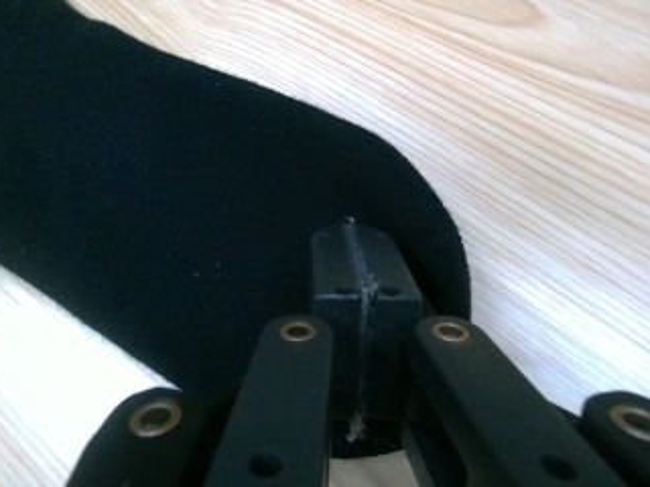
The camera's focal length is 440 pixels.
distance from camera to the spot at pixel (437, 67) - 0.14 m.
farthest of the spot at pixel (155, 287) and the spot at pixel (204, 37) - The spot at pixel (204, 37).
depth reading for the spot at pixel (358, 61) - 0.14 m.
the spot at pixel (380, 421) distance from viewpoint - 0.08 m.
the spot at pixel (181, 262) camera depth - 0.10 m.
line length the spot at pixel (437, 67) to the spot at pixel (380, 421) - 0.10 m.
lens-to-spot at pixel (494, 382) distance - 0.06 m.
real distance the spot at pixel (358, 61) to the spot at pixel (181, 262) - 0.08 m.
